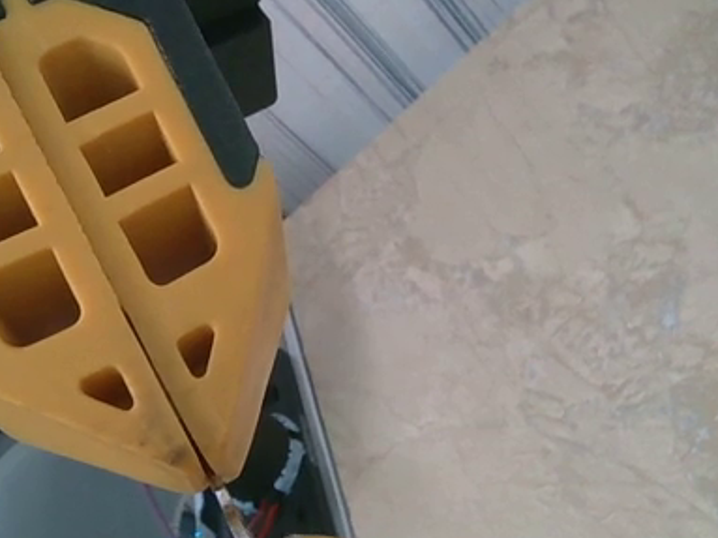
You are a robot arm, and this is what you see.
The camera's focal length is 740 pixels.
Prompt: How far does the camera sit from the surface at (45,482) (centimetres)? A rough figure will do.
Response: 74 centimetres, roughly.

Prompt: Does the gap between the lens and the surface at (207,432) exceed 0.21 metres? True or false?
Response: False

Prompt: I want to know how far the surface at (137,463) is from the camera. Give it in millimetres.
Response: Close to 89 millimetres.

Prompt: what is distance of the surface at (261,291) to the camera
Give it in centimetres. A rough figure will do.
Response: Estimated at 9 centimetres.

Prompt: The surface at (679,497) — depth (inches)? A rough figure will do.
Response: 13 inches or so.

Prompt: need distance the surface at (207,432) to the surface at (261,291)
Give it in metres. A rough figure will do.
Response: Best guess: 0.02 metres.

